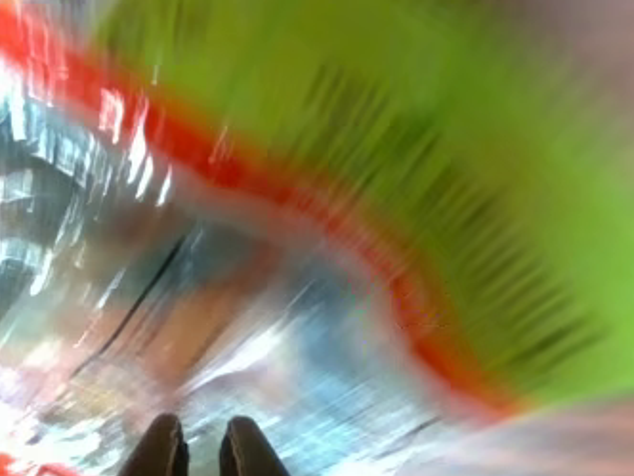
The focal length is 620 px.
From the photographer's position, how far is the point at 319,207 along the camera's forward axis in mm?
101

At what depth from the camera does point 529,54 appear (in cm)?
9.2

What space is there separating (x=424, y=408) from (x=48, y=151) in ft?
0.263

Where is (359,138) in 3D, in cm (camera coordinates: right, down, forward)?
(0.6, -1.5, 9.6)

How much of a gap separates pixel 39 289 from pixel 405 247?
2.62 inches

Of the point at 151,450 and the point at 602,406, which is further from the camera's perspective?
the point at 602,406

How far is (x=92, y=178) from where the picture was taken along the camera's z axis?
0.102 m

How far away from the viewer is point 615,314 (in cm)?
10.7

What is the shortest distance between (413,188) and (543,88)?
0.073 feet

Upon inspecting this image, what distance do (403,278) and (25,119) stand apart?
0.069 m

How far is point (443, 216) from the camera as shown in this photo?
0.102 meters

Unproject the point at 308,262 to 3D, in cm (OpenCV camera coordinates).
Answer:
(-0.2, 0.4, 10.6)

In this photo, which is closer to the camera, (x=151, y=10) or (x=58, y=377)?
(x=151, y=10)

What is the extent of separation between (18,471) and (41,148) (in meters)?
0.075

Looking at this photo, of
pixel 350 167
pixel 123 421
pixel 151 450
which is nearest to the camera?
pixel 151 450

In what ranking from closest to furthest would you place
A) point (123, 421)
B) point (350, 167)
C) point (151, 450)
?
point (151, 450)
point (350, 167)
point (123, 421)

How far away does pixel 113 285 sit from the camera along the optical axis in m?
0.109

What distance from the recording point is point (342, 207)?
10.1 cm

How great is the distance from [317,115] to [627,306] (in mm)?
57

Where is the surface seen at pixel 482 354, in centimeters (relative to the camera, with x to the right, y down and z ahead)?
(2.7, 1.9, 11.1)

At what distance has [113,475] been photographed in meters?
0.125

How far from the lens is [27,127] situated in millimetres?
99
